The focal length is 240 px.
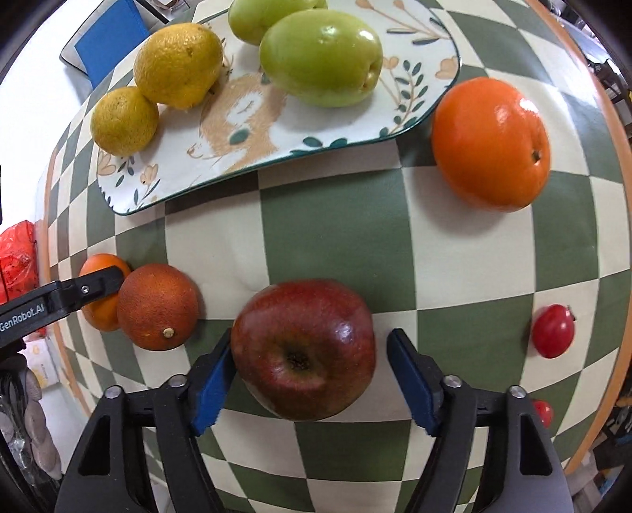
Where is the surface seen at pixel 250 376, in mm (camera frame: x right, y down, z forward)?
(-24, 41, 82)

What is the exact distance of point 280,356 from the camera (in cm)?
8.0

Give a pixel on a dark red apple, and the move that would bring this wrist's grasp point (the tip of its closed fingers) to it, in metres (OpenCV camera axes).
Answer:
[303, 349], offset (-0.005, -0.009, -0.050)

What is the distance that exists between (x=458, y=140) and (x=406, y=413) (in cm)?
14.9

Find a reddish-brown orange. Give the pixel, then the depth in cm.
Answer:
(157, 306), 10.8 cm

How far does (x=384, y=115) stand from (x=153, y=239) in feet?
0.57

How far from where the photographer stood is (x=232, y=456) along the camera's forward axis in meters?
0.16

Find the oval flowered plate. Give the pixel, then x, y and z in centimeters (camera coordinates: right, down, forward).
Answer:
(276, 157), at (-1.7, -4.9, 10.0)

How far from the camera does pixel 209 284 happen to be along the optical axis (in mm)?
145

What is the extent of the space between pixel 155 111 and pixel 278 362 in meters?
0.18

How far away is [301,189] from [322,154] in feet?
0.07

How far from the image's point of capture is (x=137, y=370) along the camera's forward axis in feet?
0.59

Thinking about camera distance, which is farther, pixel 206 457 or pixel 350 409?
pixel 206 457

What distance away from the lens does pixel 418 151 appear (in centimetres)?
11.0

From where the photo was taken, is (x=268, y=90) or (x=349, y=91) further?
(x=268, y=90)

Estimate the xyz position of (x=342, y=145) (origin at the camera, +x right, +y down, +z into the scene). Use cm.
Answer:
(1.2, -5.1, 9.2)

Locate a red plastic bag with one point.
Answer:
(17, 257)

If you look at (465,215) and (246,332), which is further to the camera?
(465,215)

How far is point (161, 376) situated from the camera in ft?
0.56

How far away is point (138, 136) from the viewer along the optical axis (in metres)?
0.12

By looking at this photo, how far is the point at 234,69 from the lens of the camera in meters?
0.12
